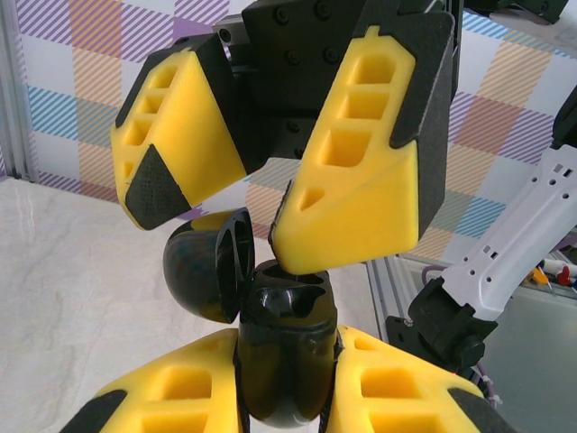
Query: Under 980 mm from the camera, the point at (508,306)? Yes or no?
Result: yes
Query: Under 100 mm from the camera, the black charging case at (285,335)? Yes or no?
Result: yes
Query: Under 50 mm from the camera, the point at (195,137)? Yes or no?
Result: no
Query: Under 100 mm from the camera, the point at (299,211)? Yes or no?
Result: yes
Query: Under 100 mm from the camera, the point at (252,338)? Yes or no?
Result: yes
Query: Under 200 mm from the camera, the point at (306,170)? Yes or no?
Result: yes
